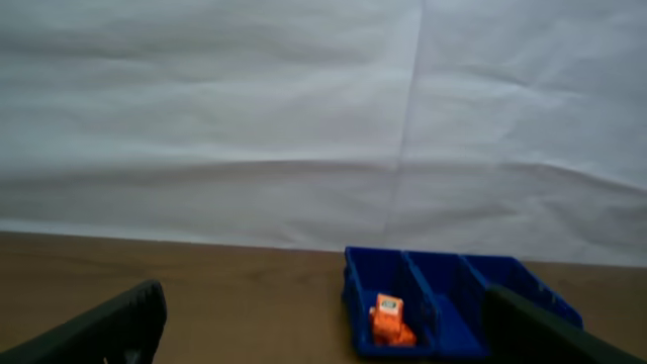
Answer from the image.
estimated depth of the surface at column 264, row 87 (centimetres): 57.2
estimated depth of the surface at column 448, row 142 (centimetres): 61.7
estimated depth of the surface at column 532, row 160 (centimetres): 64.2
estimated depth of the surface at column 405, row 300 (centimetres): 48.8
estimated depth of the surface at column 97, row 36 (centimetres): 53.6
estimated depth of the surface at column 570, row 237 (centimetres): 70.2
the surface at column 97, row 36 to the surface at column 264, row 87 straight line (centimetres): 28.3
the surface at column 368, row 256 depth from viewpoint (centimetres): 53.5
